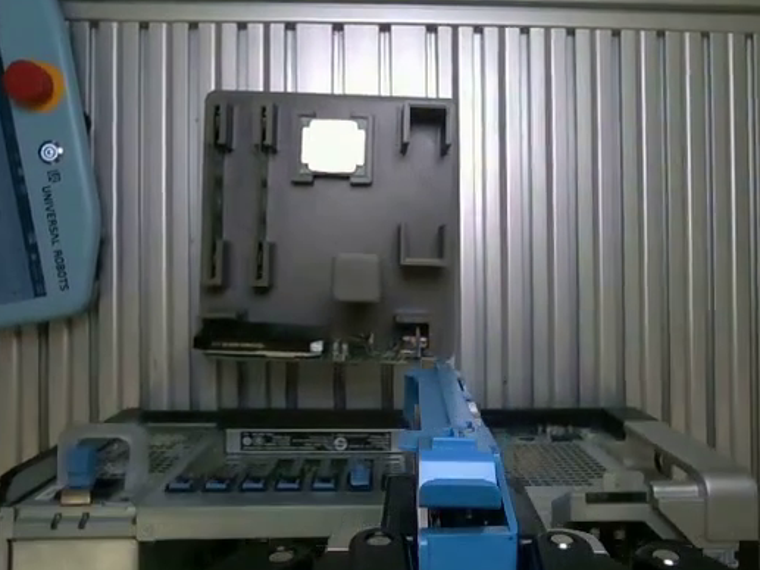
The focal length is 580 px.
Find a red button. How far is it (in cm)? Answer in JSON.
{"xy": [30, 85], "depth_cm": 40.9}
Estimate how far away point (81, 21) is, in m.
0.468
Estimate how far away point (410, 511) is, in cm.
11.5
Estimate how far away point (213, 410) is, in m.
0.462
